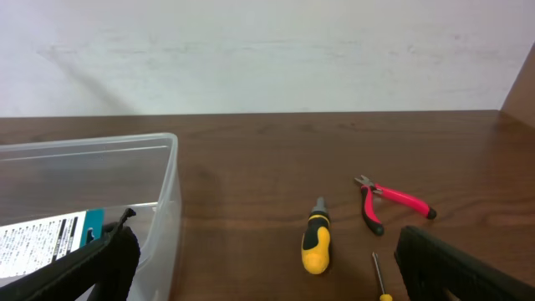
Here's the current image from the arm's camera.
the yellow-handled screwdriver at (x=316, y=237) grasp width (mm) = 27
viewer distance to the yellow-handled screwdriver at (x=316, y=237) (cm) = 27.3
